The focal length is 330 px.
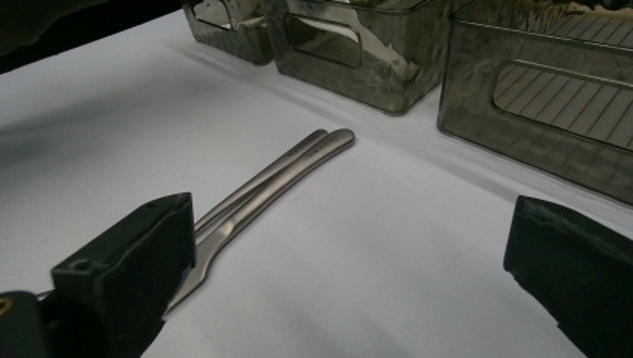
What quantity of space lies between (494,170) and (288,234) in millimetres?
128

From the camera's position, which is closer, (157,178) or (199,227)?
(199,227)

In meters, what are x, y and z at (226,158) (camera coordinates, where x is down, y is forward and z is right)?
(-0.015, 0.241, -0.067)

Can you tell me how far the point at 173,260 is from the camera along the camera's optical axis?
73 millimetres

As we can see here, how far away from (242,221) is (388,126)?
0.12 m

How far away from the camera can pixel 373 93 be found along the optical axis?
24.4cm

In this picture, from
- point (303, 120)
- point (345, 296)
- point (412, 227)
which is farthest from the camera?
point (303, 120)

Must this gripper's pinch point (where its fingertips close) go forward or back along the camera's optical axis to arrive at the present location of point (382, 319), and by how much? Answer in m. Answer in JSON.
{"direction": "forward", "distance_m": 0.031}

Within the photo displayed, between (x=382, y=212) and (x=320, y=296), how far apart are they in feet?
0.20

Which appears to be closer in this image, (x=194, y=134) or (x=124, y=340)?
(x=124, y=340)

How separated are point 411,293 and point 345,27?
179mm

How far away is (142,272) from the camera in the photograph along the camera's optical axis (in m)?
0.06

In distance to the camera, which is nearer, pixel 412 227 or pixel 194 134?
pixel 412 227

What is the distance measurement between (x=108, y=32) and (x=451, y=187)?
1.929ft

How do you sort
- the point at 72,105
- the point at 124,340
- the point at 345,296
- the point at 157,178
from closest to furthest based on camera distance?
the point at 124,340 < the point at 345,296 < the point at 157,178 < the point at 72,105

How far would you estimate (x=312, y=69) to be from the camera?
0.924ft

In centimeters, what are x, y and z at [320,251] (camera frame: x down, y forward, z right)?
(3.9, 17.3, 0.2)

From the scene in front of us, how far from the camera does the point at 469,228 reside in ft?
0.55

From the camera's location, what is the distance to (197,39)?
1.366 ft

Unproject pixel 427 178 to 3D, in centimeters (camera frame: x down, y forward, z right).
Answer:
(0.0, 19.7, 6.8)

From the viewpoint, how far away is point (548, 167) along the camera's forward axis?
0.600 feet

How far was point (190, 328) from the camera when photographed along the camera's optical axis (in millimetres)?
153

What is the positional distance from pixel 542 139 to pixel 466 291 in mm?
98

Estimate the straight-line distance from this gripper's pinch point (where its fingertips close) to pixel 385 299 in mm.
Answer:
66

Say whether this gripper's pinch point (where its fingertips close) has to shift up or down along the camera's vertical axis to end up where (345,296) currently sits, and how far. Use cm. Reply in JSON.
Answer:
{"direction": "down", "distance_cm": 4.9}

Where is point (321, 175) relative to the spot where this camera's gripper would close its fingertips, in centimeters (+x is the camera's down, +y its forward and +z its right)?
(-0.9, 10.1, -0.5)

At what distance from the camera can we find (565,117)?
0.718ft
